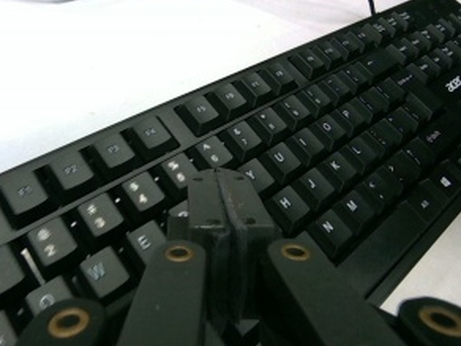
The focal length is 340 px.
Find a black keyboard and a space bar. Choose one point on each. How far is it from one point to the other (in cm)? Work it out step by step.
Black keyboard: pixel (360, 136), depth ≈ 17.8 cm
Space bar: pixel (365, 266), depth ≈ 14.2 cm
Gap across the image ≈ 6.0 cm
Depth gap = 17.8 - 14.2 = 3.6 cm
Total distance = √(gap across the image² + depth gap²) = √(6.0² + 3.6²) = 7.0 cm
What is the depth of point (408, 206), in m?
0.16
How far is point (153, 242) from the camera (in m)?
0.12
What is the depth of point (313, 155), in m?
0.16
